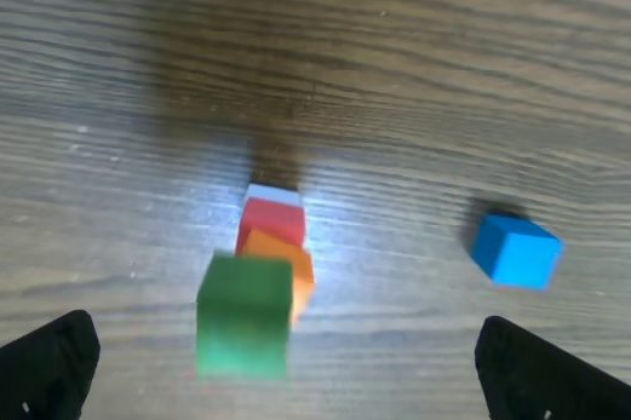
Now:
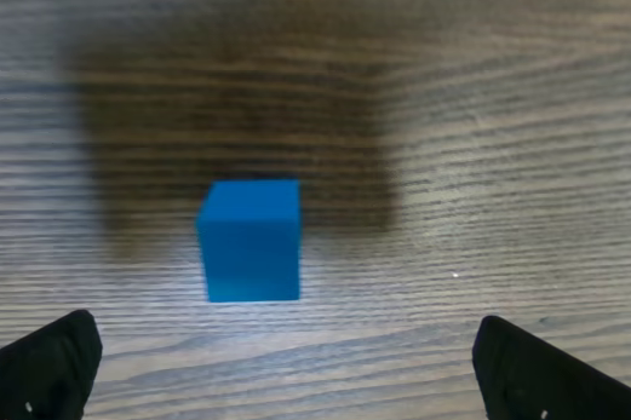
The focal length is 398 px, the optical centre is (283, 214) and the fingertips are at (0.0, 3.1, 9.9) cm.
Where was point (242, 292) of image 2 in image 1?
[517, 279]
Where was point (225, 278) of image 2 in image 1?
[513, 270]
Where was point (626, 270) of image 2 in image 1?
out of view
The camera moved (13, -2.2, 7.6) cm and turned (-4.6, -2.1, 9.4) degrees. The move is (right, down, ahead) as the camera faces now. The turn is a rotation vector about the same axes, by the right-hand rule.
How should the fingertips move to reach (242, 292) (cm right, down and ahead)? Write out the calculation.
Match in image 1: (517, 279)
Lens distortion: small
Corrected for the turn = (517, 279) rotated by (4.6, 2.1, -9.4) degrees = (541, 207)
Disparity in x = 541 - 242 = 299 px
Pixels from centre = 541 - 283 = 258 px
Depth = (focal length * move right - pixels from centre * move ahead) / disparity = (398 * 13 - 258 * 7.6) / 299 = (5174 - 1960.8) / 299 = 3213.2 / 299 = 10.7 cm
Right of the camera = (x - centre x) * depth / focal length = (242 - 283) * 10.7 / 398 = -1.1 cm
Down from the camera = (y - centre y) * depth / focal length = (292 - 214) * 10.7 / 398 = 2.1 cm
From the fingertips = (right, down, depth) - fingertips = (-1.1, 2.1, 10.7) - (0.0, 3.1, 9.9) = (-1.1, -1.0, 0.8) cm
Would the fingertips close on that exact spot? maybe
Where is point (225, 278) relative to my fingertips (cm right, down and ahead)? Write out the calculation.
Match in image 1: (513, 270)
Lens distortion: small
Corrected for the turn = (513, 270) rotated by (4.6, 2.1, -9.4) degrees = (535, 199)
Disparity in x = 535 - 225 = 310 px
Pixels from centre = 535 - 283 = 252 px
Depth = (focal length * move right - pixels from centre * move ahead) / disparity = (398 * 13 - 252 * 7.6) / 310 = (5174 - 1915.2) / 310 = 3258.8 / 310 = 10.5 cm
Right of the camera = (x - centre x) * depth / focal length = (225 - 283) * 10.5 / 398 = -1.5 cm
Down from the camera = (y - centre y) * depth / focal length = (278 - 214) * 10.5 / 398 = 1.7 cm
From the fingertips = (right, down, depth) - fingertips = (-1.5, 1.7, 10.5) - (0.0, 3.1, 9.9) = (-1.5, -1.4, 0.6) cm
Would the fingertips close on that exact spot? maybe
